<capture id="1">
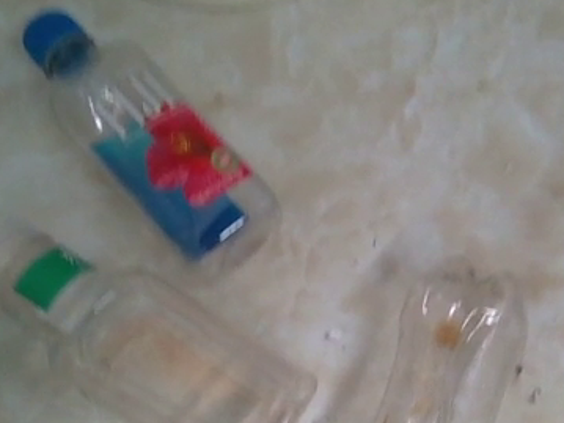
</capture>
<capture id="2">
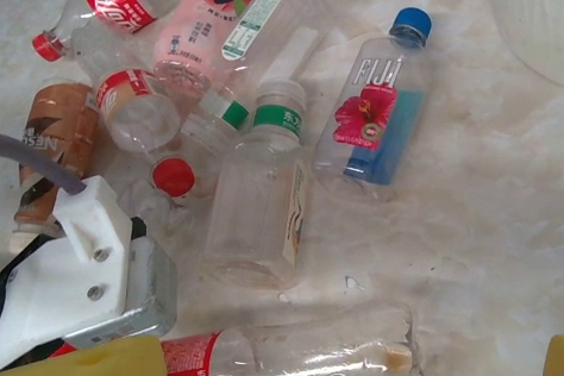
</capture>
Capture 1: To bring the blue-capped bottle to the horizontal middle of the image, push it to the right.
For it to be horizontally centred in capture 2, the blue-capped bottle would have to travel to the left.
